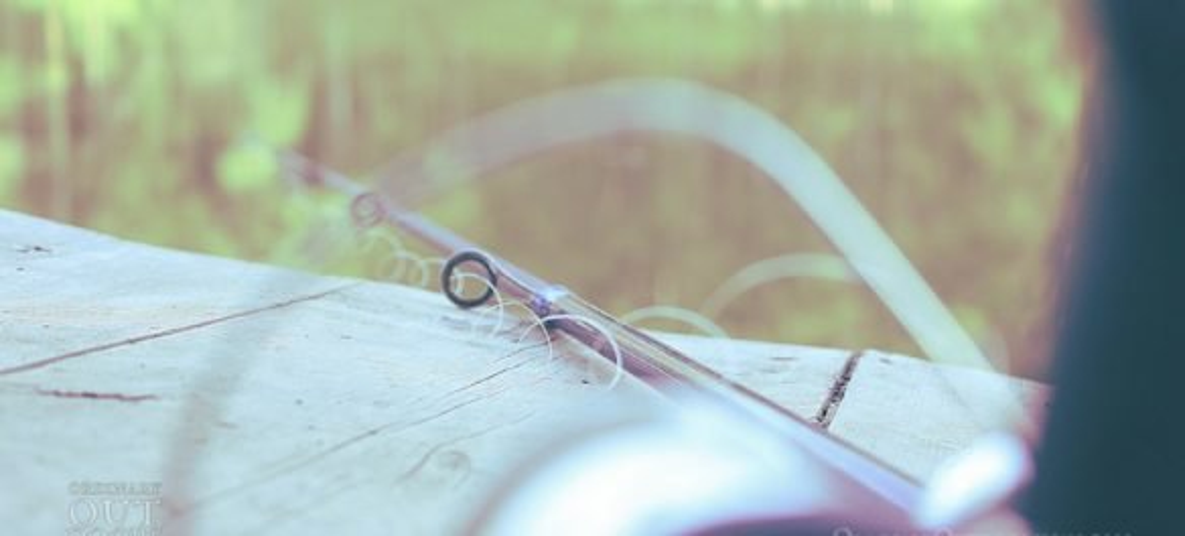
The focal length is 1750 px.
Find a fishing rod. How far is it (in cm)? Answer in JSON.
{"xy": [630, 346], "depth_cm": 112.5}
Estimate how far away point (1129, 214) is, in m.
0.788
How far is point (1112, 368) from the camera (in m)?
0.795
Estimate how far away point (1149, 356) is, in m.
0.789
